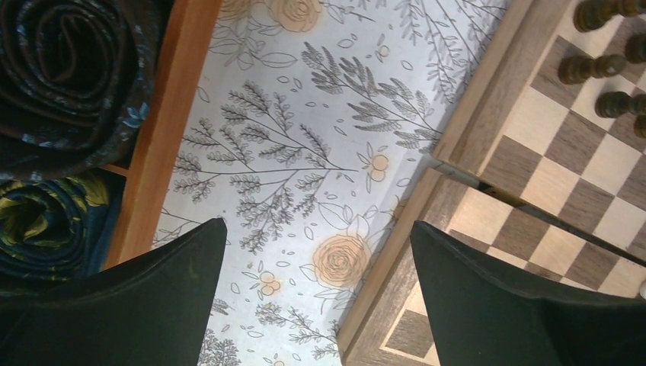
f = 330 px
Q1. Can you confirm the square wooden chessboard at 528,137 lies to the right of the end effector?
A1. yes

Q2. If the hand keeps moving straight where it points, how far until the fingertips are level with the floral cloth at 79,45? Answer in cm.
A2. approximately 6.5 centimeters

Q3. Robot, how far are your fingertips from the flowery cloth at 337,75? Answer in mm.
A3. approximately 97 millimeters

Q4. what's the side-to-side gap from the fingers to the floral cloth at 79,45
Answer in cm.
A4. 11.2 centimeters left

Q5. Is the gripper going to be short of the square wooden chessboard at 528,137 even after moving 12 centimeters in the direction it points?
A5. no

